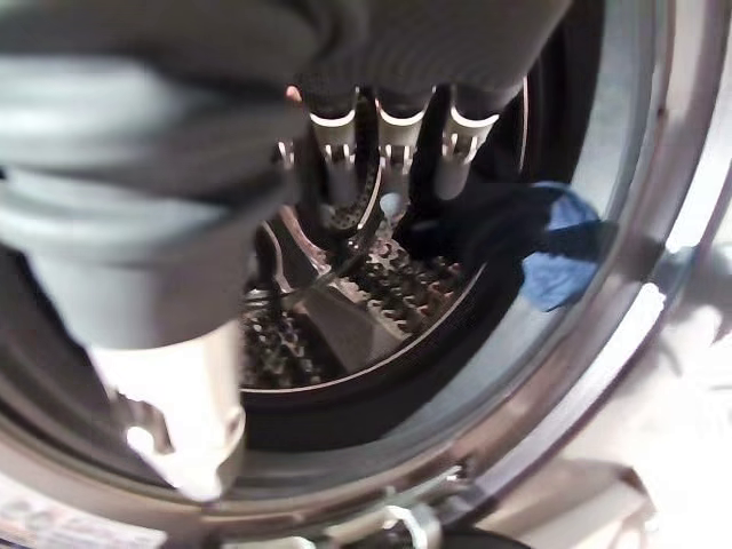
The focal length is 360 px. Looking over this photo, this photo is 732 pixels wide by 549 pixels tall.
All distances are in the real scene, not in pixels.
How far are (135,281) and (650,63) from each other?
261 millimetres

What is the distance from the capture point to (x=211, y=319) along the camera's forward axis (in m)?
0.072

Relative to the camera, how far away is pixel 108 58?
0.043 metres

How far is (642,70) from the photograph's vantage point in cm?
19.0

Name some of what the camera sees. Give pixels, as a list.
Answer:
- drum (378, 297)

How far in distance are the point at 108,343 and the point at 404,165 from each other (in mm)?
138

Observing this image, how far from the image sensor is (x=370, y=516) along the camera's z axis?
225mm

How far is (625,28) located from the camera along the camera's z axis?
18.4 centimetres

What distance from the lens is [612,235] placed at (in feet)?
0.742

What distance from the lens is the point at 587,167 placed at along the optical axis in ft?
0.758

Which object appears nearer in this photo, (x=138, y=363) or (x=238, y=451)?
(x=138, y=363)

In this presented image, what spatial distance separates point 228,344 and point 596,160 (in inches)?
9.91

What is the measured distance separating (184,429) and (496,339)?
8.97 inches

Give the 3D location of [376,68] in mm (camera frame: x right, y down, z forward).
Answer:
(5, -41, 67)

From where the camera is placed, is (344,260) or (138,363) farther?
(344,260)

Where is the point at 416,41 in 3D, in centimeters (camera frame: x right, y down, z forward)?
(1.2, -4.3, 6.2)

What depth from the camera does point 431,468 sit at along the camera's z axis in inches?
9.60

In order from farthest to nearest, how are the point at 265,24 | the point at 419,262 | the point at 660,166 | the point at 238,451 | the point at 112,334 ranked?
the point at 419,262, the point at 660,166, the point at 238,451, the point at 112,334, the point at 265,24
